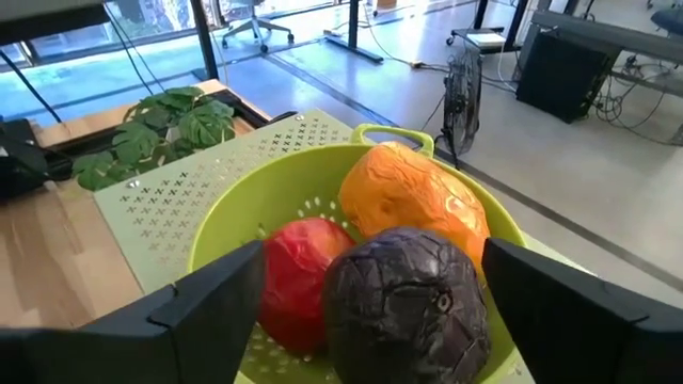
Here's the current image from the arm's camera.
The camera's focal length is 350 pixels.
What's the depth to the dark purple round fruit at [406, 304]? It's roughly 4.0 inches from the lens.
What's the depth to the orange fruit at [417, 197]? It's roughly 6.3 inches from the lens.
What's the depth to the red apple-like fruit at [294, 283]? It's roughly 5.8 inches from the lens.
What's the depth to the point at [186, 123]? It's roughly 17.0 inches from the lens.
